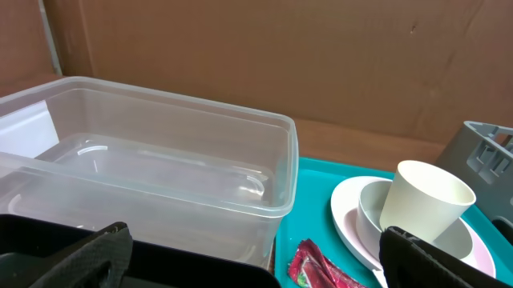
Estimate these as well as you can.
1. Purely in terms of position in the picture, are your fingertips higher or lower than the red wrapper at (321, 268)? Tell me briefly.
In the picture, the fingertips appear higher than the red wrapper at (321, 268).
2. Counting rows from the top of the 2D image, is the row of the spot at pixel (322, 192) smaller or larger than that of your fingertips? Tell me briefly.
The row number is smaller for the spot at pixel (322, 192).
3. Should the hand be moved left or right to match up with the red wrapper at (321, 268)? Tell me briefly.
Hmm, right.
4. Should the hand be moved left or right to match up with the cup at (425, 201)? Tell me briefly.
Hmm, right.
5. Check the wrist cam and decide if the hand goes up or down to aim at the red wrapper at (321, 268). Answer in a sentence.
Move down in the image.
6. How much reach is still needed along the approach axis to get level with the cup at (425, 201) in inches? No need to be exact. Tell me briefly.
6 inches more.
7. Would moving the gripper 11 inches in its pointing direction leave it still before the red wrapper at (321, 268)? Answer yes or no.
no
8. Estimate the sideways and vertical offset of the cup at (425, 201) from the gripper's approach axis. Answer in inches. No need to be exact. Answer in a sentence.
Move 7 inches right and 4 inches down.
